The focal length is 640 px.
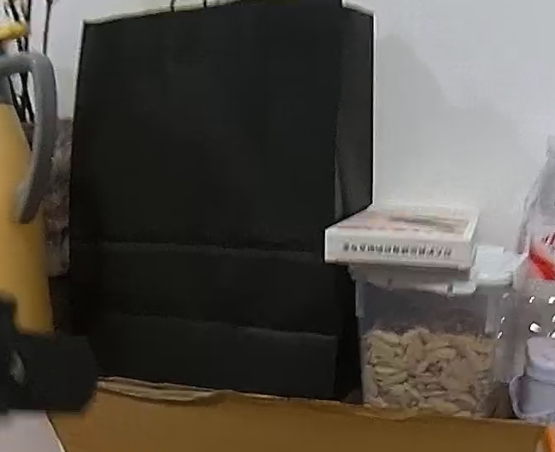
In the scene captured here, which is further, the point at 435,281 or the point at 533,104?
the point at 533,104

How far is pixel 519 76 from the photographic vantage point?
517 millimetres

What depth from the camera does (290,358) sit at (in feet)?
1.591

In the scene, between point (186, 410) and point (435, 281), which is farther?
point (435, 281)

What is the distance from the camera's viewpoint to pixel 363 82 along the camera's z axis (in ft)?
1.663

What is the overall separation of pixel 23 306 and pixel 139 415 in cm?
16.1

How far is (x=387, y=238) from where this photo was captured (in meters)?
0.414

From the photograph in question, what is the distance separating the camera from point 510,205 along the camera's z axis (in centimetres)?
53.1

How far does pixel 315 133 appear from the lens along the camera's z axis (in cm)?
46.4

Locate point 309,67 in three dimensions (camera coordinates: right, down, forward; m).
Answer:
(0.020, -0.118, 0.461)

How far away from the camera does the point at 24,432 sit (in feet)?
1.219

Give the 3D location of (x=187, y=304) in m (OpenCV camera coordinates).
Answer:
(-0.075, 0.062, 0.521)

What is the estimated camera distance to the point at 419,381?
0.440m

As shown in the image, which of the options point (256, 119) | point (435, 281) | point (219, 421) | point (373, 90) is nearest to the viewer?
point (219, 421)

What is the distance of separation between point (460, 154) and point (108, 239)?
1.035 feet

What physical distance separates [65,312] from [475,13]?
459 mm

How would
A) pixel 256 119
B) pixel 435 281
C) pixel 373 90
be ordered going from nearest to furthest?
1. pixel 435 281
2. pixel 256 119
3. pixel 373 90

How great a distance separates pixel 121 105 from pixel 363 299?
27.0 centimetres

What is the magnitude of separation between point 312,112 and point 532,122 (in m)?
0.198

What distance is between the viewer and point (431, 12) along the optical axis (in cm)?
53.9

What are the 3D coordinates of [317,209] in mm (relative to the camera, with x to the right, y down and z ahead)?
(29, -12, 468)

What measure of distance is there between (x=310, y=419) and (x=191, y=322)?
0.213 m

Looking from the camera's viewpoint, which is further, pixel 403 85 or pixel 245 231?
pixel 403 85
